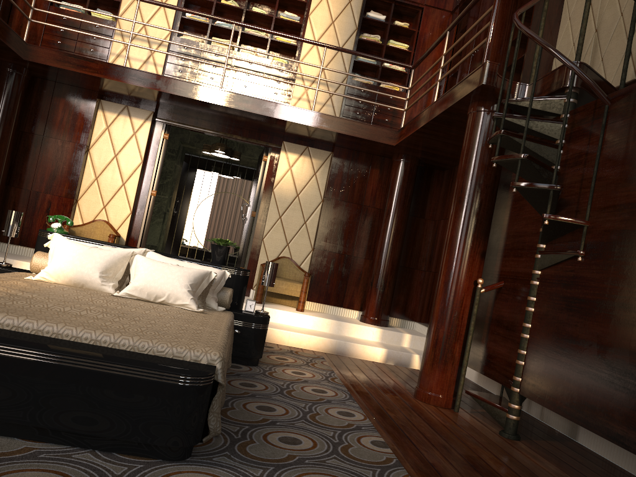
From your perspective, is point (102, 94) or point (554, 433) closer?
point (554, 433)

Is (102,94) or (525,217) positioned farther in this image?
(102,94)

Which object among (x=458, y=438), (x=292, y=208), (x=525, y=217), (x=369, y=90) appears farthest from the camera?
(x=292, y=208)

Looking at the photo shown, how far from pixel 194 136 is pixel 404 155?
10.7 feet

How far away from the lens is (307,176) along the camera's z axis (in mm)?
6454

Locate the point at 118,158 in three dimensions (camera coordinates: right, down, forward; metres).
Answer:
(-2.24, -0.90, 6.18)

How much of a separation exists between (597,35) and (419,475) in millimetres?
3745

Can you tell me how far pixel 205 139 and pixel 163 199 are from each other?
104 cm

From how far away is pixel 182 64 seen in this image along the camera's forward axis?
6.36m

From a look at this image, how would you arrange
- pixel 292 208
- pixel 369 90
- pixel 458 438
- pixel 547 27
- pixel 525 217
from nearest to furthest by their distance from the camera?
pixel 458 438 < pixel 525 217 < pixel 547 27 < pixel 369 90 < pixel 292 208

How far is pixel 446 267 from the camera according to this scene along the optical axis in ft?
13.0

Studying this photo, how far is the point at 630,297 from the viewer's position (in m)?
2.58

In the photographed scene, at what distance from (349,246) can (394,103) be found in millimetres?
1840

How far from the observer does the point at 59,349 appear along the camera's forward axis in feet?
6.45

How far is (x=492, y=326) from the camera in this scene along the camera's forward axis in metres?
3.89

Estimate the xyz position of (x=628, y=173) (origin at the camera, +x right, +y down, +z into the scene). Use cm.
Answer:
(157, -33, 278)

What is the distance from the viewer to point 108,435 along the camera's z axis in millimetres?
1937

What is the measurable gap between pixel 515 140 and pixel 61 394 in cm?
281

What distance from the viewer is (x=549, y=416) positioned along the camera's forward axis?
3982 mm

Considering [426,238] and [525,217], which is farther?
[426,238]

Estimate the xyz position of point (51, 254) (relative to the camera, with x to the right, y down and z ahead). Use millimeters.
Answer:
(-1633, 97, 3379)

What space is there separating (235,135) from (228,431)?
15.0 feet

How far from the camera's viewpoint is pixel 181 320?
9.37 feet
